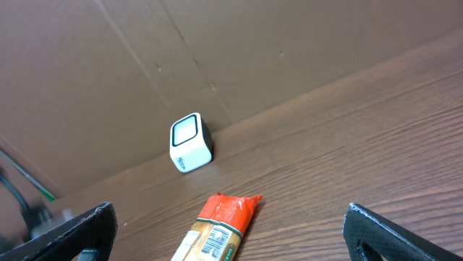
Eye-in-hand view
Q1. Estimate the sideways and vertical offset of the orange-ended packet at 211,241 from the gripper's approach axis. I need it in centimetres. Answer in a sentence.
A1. It's 2.3 cm to the left and 17.9 cm down.

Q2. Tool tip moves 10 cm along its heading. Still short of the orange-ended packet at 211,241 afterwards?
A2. Yes.

